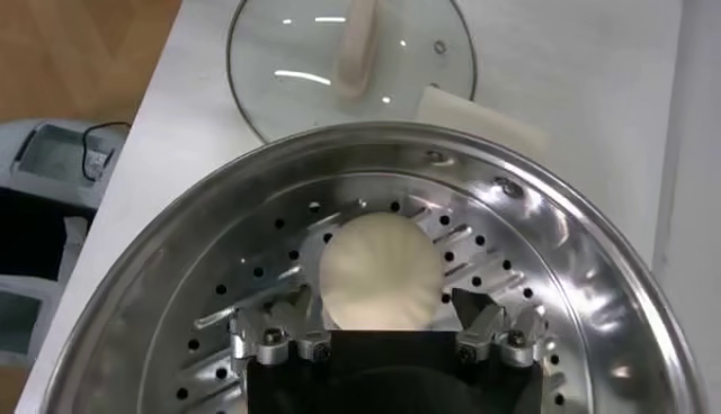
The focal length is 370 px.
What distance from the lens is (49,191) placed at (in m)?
0.773

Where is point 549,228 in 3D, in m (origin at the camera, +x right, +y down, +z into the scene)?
(0.103, 0.011, 0.206)

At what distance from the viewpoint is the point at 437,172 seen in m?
0.218

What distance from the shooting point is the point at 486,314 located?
0.174 m

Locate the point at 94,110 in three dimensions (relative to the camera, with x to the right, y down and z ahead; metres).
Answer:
(-0.807, -0.292, 1.089)

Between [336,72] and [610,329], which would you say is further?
[336,72]

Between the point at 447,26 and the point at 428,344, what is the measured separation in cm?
40.2

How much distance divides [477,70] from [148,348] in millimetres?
420

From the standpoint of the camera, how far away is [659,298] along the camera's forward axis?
0.597 feet

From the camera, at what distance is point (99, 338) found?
0.551ft

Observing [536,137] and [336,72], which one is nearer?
[536,137]

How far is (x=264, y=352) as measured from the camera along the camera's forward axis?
0.142 metres

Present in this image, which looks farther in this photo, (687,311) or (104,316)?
(687,311)

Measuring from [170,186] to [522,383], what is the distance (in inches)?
14.67

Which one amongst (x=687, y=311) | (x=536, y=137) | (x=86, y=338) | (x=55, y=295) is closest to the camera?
(x=86, y=338)

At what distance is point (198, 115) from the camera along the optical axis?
15.78 inches

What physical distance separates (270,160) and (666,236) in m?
0.462

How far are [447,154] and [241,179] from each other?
108 millimetres

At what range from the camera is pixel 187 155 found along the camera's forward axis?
15.46 inches

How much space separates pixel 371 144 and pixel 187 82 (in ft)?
1.023

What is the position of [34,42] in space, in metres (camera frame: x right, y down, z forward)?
(-0.994, -0.501, 1.105)

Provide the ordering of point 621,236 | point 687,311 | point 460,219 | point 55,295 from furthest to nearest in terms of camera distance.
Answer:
point 55,295, point 687,311, point 460,219, point 621,236

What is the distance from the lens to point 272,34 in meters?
0.423
